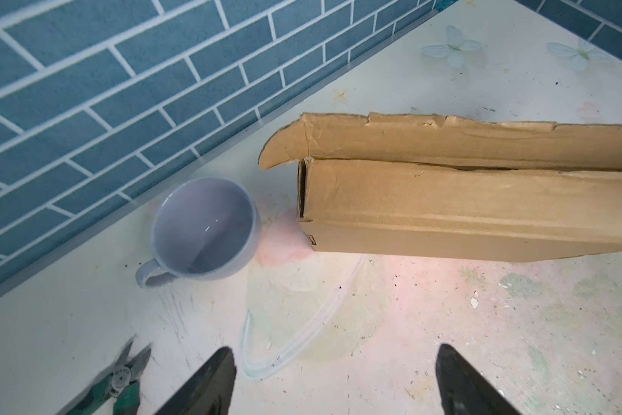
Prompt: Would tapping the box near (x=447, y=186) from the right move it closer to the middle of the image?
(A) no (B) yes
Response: B

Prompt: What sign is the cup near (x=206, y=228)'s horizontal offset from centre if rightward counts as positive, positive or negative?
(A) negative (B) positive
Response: A

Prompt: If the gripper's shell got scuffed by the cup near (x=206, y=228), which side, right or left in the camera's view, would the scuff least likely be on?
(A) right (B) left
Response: A

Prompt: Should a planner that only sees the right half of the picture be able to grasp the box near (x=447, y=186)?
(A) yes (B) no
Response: A

